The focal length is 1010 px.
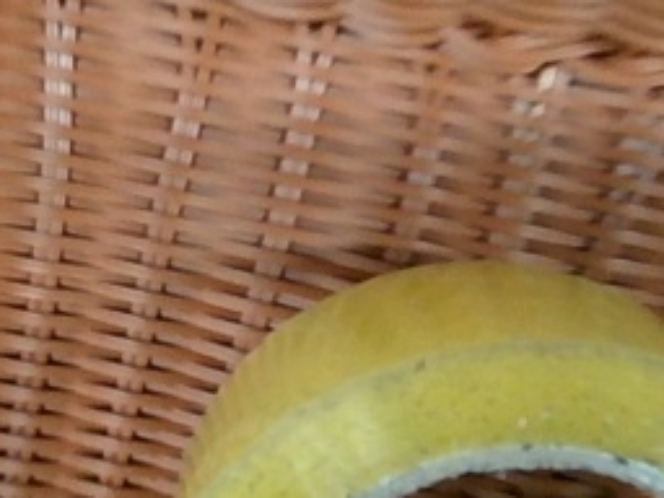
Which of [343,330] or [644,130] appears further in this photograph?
[644,130]

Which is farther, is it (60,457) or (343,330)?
(60,457)

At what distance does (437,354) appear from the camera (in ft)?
0.432

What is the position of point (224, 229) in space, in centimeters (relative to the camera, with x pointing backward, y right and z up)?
(-20.0, -2.2, 0.4)

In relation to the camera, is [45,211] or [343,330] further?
[45,211]

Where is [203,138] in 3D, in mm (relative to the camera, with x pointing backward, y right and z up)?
(-199, -26, 22)

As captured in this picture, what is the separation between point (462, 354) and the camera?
0.131 meters

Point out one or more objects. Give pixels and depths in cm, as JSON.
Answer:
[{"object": "tape", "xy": [514, 379], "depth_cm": 13.0}]

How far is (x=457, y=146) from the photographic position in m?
0.200

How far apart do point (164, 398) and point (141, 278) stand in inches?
1.00

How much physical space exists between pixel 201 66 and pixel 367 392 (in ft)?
0.295

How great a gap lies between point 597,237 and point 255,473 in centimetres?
10.0

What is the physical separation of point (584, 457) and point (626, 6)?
0.084 meters

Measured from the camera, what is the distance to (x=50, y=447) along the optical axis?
20.4 centimetres

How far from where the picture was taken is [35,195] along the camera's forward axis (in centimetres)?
19.9

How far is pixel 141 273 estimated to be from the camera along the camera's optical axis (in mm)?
200

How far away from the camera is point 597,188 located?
204mm

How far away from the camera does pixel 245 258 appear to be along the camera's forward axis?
20.3cm
